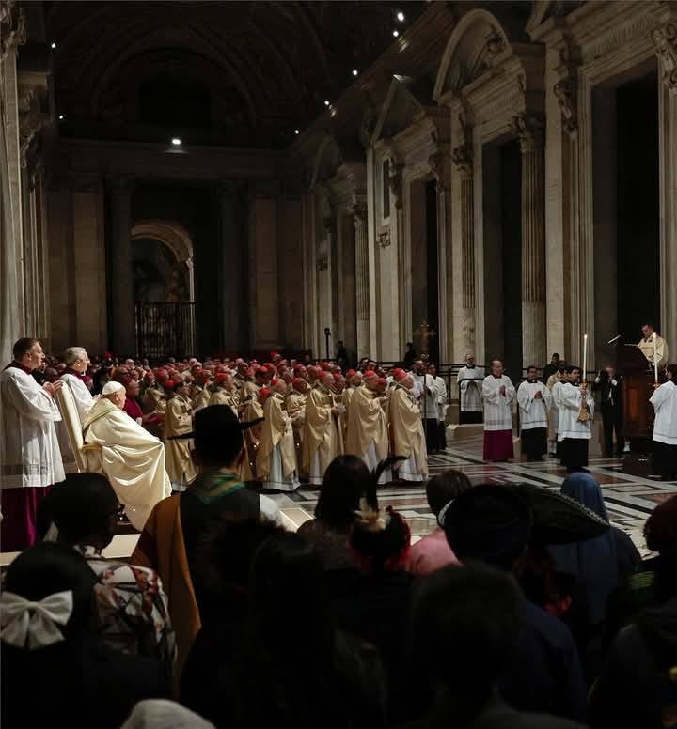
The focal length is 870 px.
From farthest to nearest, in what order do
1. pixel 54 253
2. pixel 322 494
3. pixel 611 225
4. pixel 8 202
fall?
pixel 54 253 > pixel 611 225 > pixel 8 202 > pixel 322 494

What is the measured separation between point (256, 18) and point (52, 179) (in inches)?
395

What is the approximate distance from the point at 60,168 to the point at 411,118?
14.4 meters

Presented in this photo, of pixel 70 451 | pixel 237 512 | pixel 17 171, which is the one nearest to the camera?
pixel 237 512

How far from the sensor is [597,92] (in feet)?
53.7

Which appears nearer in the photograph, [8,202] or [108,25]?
[8,202]

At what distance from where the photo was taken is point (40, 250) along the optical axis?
2586 cm

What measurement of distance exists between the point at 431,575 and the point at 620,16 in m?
15.4

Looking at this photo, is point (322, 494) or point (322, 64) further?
point (322, 64)

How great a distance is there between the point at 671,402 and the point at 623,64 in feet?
22.9

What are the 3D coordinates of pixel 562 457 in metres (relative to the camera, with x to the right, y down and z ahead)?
(3.44, 1.43, 13.28)

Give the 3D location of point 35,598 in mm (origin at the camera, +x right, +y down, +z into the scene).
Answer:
(-788, 610, 2254)

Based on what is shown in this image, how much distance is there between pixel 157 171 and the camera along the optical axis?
33500mm

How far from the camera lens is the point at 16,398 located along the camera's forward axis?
6699 mm

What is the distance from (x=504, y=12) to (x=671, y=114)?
561 cm

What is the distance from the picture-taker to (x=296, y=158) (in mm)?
34250

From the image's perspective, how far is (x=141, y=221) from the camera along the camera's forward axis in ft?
129

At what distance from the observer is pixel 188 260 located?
44062 millimetres

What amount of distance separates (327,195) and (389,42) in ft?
19.0

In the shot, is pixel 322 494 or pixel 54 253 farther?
pixel 54 253

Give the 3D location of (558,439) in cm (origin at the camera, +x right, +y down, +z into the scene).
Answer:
(338, 115, 1328)

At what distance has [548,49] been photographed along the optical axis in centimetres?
1717

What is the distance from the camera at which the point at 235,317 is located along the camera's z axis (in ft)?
115
